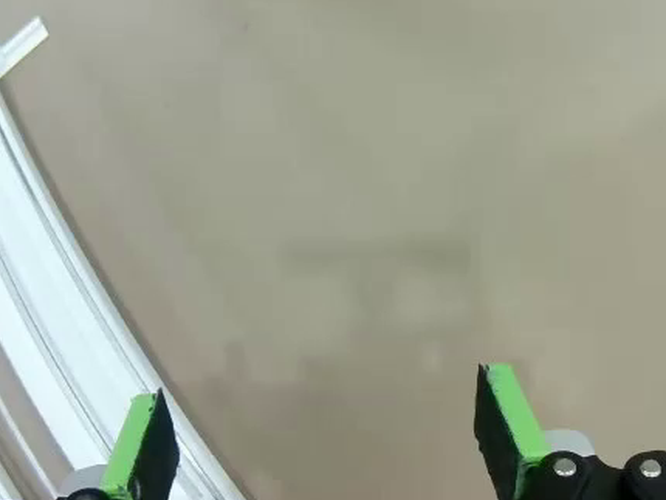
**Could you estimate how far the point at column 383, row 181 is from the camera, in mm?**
I'd estimate 248 millimeters.

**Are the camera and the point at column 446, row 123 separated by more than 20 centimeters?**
Yes

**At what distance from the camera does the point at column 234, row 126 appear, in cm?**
Around 25.6 centimeters.

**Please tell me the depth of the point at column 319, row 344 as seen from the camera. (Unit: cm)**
Maybe 24.6 centimeters.

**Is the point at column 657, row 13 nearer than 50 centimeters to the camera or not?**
Yes

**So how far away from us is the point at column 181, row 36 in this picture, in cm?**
It's 26.2 centimeters away.

